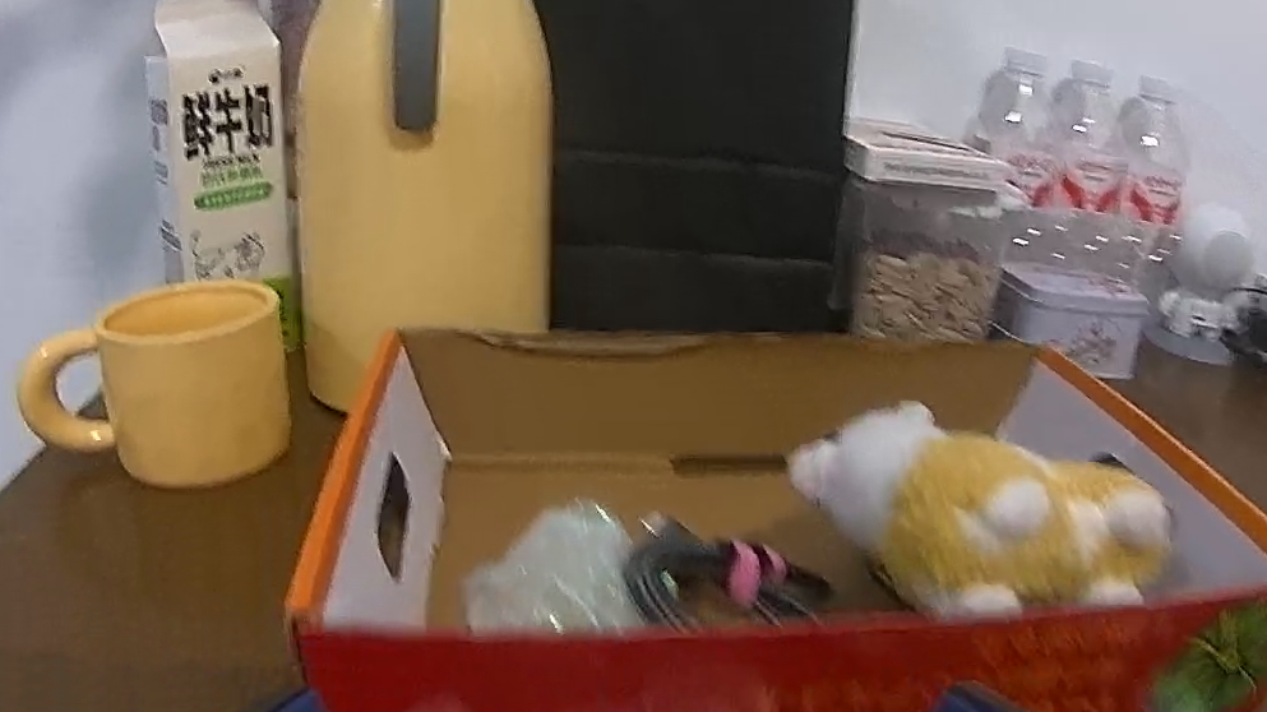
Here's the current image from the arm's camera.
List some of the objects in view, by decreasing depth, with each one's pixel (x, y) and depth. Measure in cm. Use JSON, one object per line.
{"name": "plastic water bottle", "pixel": [1080, 130], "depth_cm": 66.6}
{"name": "plastic water bottle", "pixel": [1007, 118], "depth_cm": 66.1}
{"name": "plastic water bottle", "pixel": [1150, 142], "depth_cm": 65.9}
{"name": "clear plastic food container", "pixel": [926, 225], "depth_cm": 59.2}
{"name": "yellow mug", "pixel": [194, 377], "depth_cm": 40.4}
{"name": "yellow white plush toy", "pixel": [960, 525], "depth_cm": 27.3}

